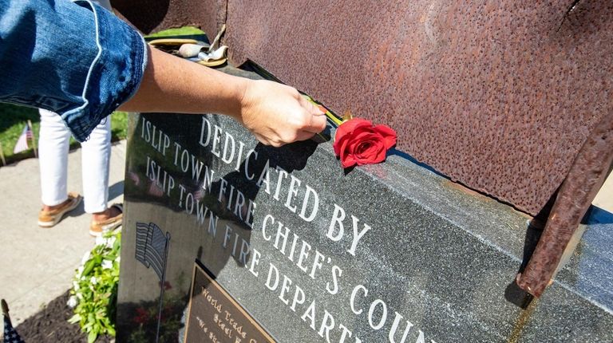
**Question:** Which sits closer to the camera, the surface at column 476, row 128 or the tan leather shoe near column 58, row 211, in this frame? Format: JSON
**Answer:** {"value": "surface at column 476, row 128"}

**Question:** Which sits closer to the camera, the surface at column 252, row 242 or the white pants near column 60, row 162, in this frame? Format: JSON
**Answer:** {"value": "surface at column 252, row 242"}

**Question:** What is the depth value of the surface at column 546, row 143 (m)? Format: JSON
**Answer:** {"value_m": 1.78}

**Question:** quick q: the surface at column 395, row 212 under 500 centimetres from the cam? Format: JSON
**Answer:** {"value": true}

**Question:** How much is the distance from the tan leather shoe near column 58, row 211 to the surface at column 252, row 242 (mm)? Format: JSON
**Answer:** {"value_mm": 1684}

